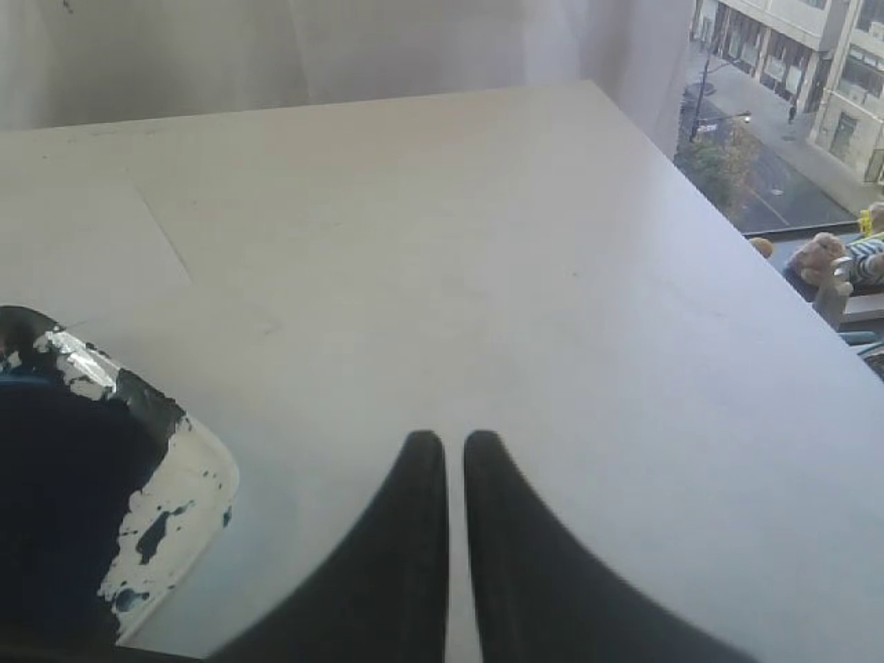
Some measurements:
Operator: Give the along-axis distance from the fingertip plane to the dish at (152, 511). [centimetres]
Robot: The fingertips would draw level with the dish at (152, 511) after a forward move of 15.2 cm.
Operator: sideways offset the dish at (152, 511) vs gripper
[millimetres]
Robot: To line the gripper up with the dish at (152, 511), it needs to move 127 mm left.
